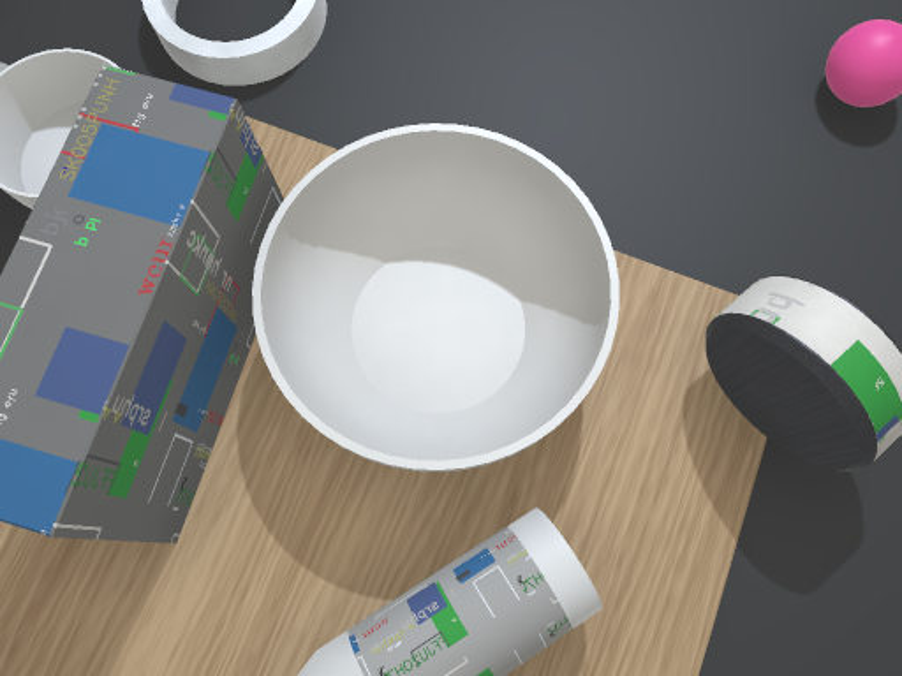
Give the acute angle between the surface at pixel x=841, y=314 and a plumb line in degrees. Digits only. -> 74
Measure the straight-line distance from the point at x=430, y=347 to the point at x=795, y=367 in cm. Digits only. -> 16.2
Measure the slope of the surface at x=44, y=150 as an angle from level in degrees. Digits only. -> 0
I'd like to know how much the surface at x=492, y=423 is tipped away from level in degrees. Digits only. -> 48
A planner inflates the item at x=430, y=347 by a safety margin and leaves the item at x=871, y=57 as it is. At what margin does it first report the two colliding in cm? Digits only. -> 16.9
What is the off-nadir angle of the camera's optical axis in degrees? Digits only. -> 16
